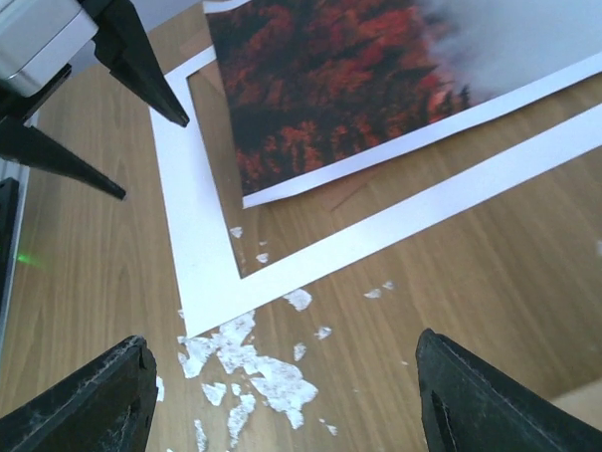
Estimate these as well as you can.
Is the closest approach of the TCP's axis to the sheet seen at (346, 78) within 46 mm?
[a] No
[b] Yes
[a]

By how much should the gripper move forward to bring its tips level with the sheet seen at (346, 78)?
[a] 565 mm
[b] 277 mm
[b]

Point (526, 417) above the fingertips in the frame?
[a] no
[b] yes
[a]

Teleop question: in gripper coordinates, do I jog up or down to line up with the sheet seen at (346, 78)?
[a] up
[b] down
[a]

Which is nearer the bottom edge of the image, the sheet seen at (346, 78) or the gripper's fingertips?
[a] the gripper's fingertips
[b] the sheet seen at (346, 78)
[a]

